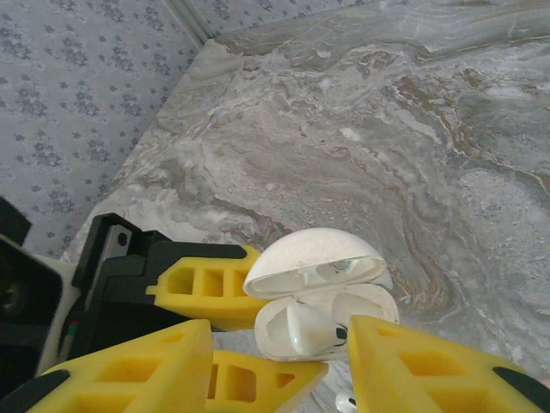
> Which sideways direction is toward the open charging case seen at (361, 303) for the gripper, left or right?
Right
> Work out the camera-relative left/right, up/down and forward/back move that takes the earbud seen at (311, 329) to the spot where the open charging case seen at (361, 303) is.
Right: 1.7 cm; up: 0.5 cm; forward: 1.0 cm
